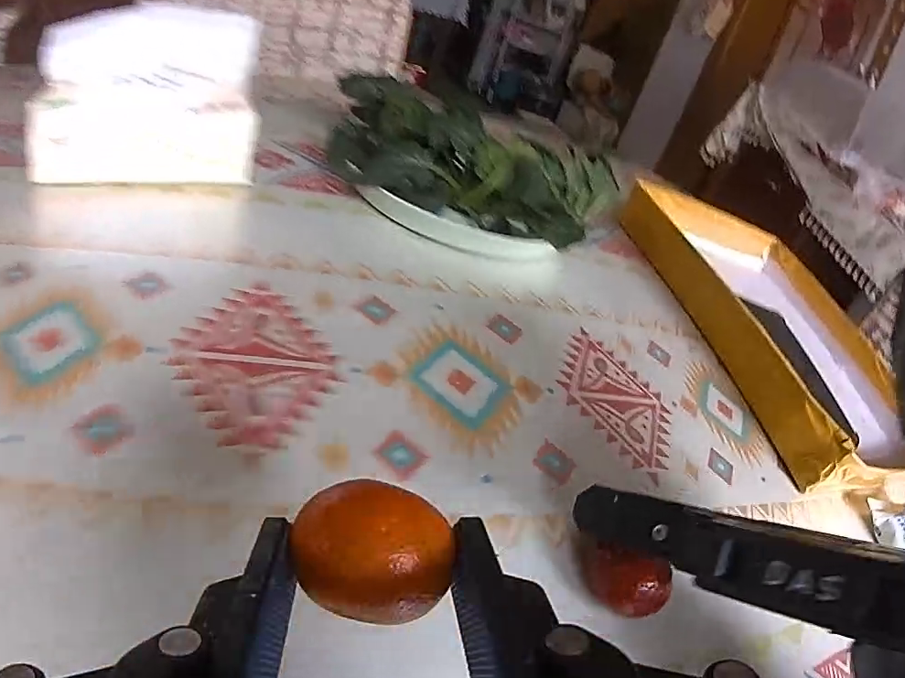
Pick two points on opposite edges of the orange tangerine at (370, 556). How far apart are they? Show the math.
True size ≈ 2.8 cm
Edge pixels: (356, 620), (387, 483)
Size in the image = √((387 - 356)² + (620 - 483)²) = 140 px
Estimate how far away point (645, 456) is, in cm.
25.5
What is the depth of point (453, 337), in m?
0.281
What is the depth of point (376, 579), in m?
0.101
